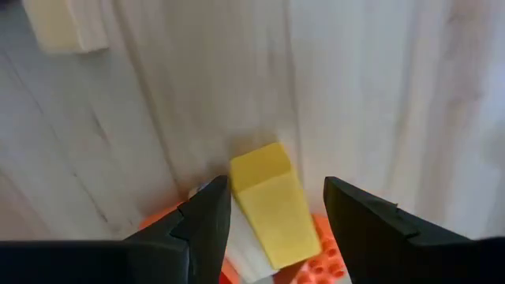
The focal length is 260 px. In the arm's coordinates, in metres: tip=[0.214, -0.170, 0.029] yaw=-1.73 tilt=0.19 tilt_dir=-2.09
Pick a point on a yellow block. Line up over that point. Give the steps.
Yellow block: pixel (268, 200)
Going straight down, the gripper lands at: (272, 168)
Offset right in the image ≈ -0.003 m
Offset up in the image ≈ -0.015 m
Image right, in the arm's axes = (cos(yaw), sin(yaw)) = (cos(-1.73), sin(-1.73)) = (-0.159, -0.987)
Image up, in the arm's axes = (-sin(yaw), cos(yaw)) = (0.987, -0.159)
Move = offset right * image right + offset up * image up = -0.003 * (-0.159, -0.987) + (-0.015) * (0.987, -0.159) = (-0.014, 0.005) m
New position = tip + move = (0.214, -0.170) + (-0.014, 0.005) = (0.200, -0.165) m
Distance to move = sqrt((-0.014)^2 + 0.005^2) = 0.015 m
Already lined up (within 0.02 m)? 0.015 < 0.02, so yes
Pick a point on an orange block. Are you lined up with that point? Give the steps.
Orange block: pixel (323, 264)
Going straight down, the gripper lands at: (272, 168)
Offset right in the image ≈ 0.038 m
Offset up in the image ≈ -0.079 m
Image right, in the arm's axes = (cos(yaw), sin(yaw)) = (cos(-1.73), sin(-1.73)) = (-0.159, -0.987)
Image up, in the arm's axes = (-sin(yaw), cos(yaw)) = (0.987, -0.159)
Move = offset right * image right + offset up * image up = 0.038 * (-0.159, -0.987) + (-0.079) * (0.987, -0.159) = (-0.084, -0.025) m
New position = tip + move = (0.214, -0.170) + (-0.084, -0.025) = (0.130, -0.195) m
Distance to move = sqrt((-0.084)^2 + (-0.025)^2) = 0.088 m
Lined up (within 0.02 m)? 0.088 >= 0.02, so no
